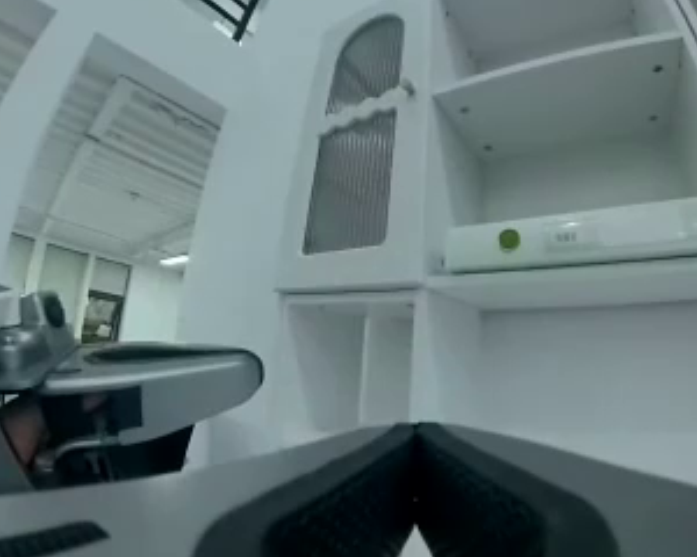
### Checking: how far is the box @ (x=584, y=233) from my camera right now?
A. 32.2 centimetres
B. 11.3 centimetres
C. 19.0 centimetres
A

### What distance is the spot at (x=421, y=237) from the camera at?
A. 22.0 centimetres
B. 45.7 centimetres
B

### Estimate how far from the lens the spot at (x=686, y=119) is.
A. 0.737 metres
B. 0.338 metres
B

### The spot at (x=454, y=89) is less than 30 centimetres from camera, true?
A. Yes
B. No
B

